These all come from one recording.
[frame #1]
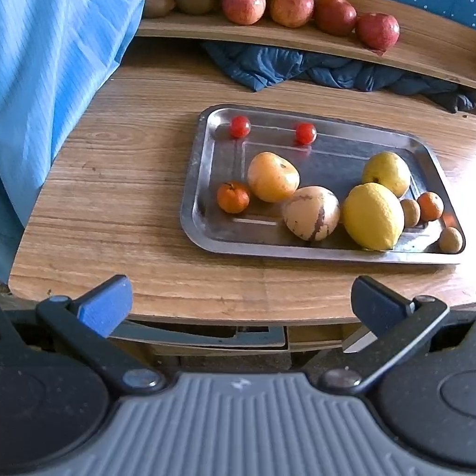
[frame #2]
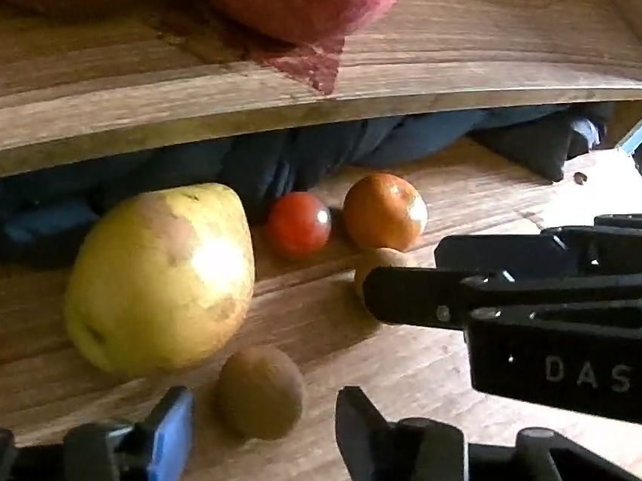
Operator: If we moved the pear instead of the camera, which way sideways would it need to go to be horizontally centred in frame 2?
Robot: right
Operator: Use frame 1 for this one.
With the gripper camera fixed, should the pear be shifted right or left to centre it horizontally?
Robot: left
